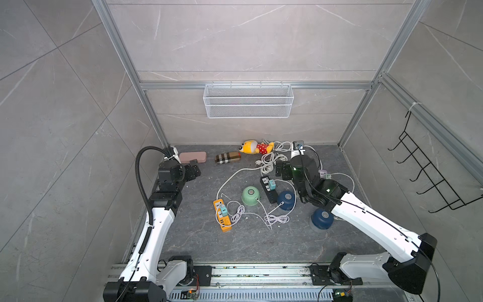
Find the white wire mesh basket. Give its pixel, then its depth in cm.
(229, 103), 90.1 cm
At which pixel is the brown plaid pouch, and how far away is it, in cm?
(225, 158), 112.3 cm
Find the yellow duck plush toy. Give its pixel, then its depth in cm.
(251, 146), 111.5 cm
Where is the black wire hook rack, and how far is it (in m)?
(454, 202), 0.593 m
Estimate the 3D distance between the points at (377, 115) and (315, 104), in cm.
31.0
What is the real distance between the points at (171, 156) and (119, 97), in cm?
43.6
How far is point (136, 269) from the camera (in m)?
0.400
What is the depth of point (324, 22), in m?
0.747
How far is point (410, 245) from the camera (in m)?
0.404
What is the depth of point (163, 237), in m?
0.484
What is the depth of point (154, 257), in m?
0.430
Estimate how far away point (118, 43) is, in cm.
77.9
